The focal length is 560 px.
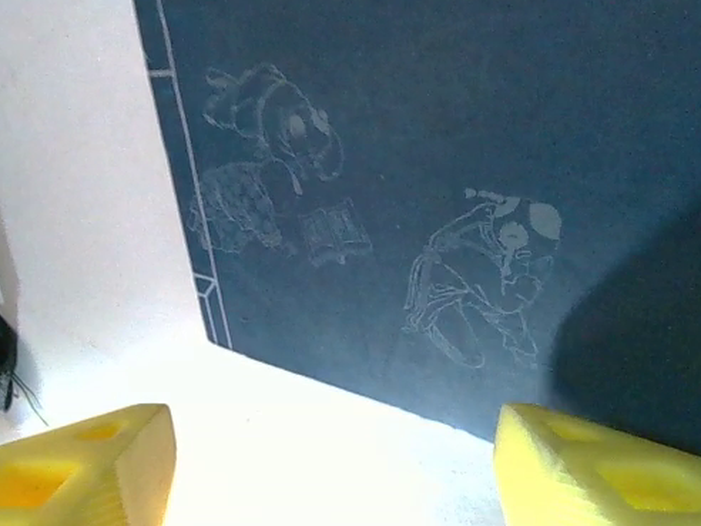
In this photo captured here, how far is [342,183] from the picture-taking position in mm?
104

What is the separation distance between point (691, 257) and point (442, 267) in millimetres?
38

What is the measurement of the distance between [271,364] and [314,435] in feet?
0.07

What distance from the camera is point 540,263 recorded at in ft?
0.29

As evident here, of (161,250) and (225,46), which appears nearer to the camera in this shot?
(225,46)

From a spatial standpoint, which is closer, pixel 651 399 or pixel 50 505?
pixel 50 505

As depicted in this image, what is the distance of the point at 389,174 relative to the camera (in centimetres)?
9.7

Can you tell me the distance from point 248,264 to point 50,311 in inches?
5.07

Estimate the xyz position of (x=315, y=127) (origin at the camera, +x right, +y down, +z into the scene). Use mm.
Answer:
(-6, -25, 102)

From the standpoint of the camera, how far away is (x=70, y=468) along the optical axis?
71 mm

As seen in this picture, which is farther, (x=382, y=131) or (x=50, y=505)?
(x=382, y=131)

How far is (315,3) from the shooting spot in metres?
0.09

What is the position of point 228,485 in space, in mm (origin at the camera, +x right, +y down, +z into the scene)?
(-41, 74, 189)

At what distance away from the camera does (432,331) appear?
107 mm

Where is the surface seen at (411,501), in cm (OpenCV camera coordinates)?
(1.5, 5.8, 13.9)

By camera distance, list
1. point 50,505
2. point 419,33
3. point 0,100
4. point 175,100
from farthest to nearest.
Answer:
1. point 0,100
2. point 175,100
3. point 419,33
4. point 50,505

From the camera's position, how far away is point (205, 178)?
0.13m

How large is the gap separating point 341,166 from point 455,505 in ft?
0.27

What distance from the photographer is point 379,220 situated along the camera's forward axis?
0.10m

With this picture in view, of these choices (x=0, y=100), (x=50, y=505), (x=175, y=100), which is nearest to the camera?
(x=50, y=505)

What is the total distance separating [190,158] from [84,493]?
0.08m

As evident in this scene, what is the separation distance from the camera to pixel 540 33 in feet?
0.24
